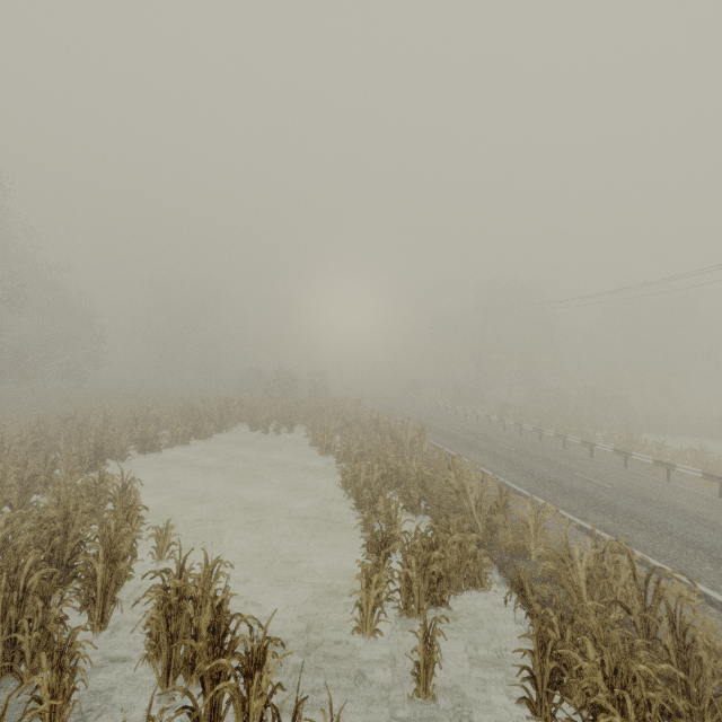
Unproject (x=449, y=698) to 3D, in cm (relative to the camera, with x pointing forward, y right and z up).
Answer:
(556, 136, -521)

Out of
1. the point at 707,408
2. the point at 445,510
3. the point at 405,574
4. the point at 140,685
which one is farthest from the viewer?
the point at 707,408

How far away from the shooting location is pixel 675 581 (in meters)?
7.75

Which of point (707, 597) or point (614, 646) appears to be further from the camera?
point (707, 597)

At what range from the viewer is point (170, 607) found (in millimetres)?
5277

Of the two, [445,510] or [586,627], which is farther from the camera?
[445,510]

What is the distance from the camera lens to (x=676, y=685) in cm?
490

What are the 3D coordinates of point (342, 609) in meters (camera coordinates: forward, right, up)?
(7.65, -0.39, -5.27)

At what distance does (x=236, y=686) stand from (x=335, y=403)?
2725 centimetres

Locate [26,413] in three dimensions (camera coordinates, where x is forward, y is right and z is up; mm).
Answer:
(24578, -22773, -3572)

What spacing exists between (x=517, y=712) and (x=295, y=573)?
17.7ft

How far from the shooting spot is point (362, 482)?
11.9 m

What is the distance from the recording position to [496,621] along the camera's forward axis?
745 cm

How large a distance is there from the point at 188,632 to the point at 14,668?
2395mm

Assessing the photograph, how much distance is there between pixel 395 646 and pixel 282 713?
2.30 m

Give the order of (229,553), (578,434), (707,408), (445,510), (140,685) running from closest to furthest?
1. (140,685)
2. (229,553)
3. (445,510)
4. (578,434)
5. (707,408)

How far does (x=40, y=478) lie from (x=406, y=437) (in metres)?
13.0

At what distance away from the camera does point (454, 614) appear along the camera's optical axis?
771 cm

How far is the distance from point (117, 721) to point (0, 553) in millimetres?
4082

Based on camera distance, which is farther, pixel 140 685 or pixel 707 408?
pixel 707 408
